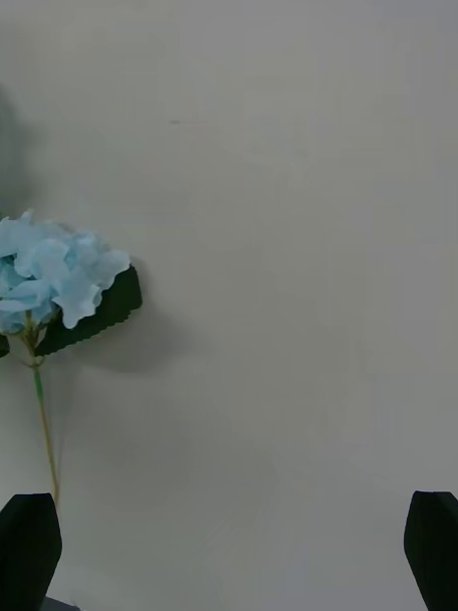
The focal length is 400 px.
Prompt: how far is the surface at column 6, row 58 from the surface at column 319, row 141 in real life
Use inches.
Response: Roughly 10.8 inches in a straight line.

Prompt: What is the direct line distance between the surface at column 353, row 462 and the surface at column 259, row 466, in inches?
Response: It's about 2.6 inches.

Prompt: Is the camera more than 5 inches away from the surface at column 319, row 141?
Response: Yes

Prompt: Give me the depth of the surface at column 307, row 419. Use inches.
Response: It's roughly 10.6 inches from the lens.

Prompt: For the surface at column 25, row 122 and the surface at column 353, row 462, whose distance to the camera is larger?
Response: The surface at column 25, row 122, by depth.

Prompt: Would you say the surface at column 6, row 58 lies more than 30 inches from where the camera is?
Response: No

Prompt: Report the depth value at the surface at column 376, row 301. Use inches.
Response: I'd say 9.6 inches.

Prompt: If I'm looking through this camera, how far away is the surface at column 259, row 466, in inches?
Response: Estimated at 11.4 inches.

